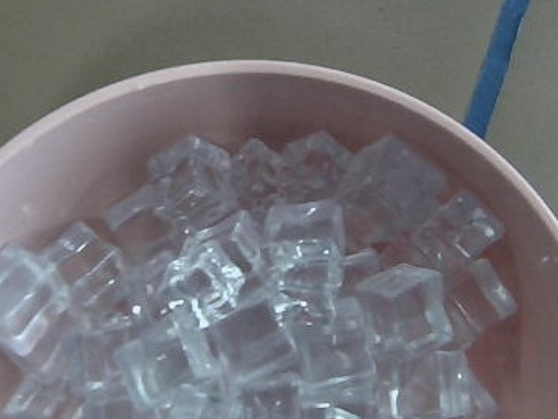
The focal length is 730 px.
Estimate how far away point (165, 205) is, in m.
0.247
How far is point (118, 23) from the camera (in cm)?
28.5
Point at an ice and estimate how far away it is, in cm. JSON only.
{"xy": [401, 297], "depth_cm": 23.4}
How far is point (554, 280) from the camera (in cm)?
20.8
